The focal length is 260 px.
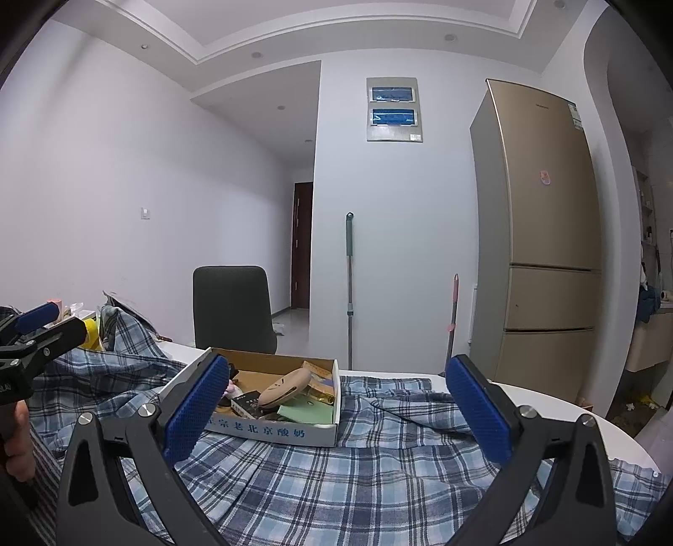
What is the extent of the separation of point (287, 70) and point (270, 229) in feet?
7.766

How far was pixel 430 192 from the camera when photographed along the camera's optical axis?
130.7 cm

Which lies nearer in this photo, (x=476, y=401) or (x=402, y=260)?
(x=476, y=401)

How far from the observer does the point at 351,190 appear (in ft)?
4.635

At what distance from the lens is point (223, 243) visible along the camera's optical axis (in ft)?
8.463

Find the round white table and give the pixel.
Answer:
(546,399)

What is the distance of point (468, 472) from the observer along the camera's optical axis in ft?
0.650

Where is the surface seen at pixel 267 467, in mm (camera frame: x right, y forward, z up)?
(-74, 221, -204)

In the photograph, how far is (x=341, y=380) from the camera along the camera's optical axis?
0.454 metres

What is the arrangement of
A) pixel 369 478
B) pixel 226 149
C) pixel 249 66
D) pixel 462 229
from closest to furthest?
pixel 369 478 → pixel 462 229 → pixel 249 66 → pixel 226 149

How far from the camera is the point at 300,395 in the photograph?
0.328m

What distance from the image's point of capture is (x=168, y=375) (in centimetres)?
33.6

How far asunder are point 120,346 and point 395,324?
1305 millimetres

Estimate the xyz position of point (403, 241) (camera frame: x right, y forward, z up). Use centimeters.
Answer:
(37.1, 136.7, 21.5)

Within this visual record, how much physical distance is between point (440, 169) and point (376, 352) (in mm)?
1111

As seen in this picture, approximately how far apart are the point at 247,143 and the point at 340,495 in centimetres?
334.5

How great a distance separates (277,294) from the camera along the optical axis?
3.925m

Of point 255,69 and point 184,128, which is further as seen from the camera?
point 184,128
